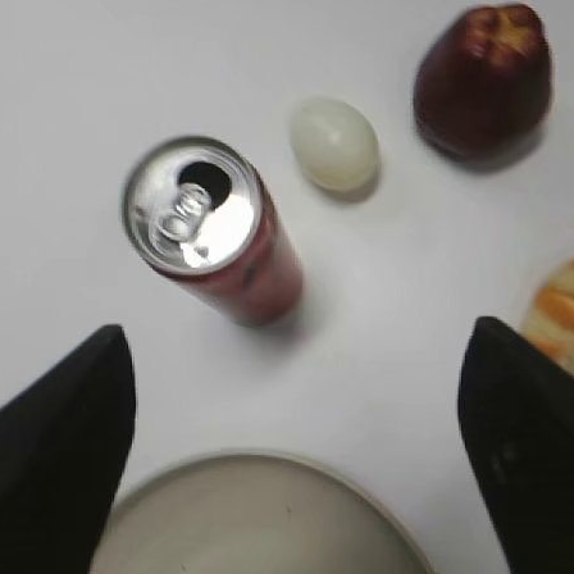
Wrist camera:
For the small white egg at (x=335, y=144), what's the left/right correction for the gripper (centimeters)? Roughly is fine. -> 2 centimeters right.
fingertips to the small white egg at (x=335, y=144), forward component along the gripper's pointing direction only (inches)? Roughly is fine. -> Approximately 8 inches.
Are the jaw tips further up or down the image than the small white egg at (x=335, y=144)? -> Down.
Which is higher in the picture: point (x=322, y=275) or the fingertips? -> Point (x=322, y=275).
